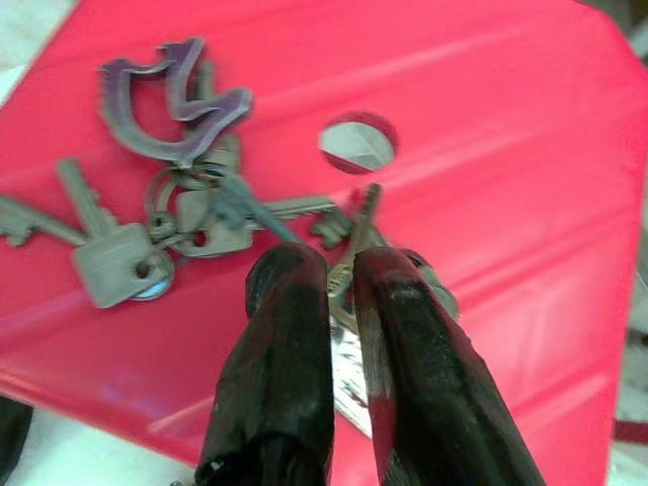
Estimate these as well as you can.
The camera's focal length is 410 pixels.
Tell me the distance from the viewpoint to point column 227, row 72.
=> Depth: 15.8 centimetres.
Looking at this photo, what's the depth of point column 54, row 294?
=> Point column 54, row 294 sits about 13.3 centimetres away.
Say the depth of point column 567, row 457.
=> Roughly 14.8 centimetres.
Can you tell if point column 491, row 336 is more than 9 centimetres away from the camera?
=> yep
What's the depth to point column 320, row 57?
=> It's 16.7 centimetres away.
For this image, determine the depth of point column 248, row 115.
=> Looks like 15.1 centimetres.
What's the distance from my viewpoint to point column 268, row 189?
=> Roughly 15.0 centimetres.
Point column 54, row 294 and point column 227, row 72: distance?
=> It comes to 9.9 centimetres.
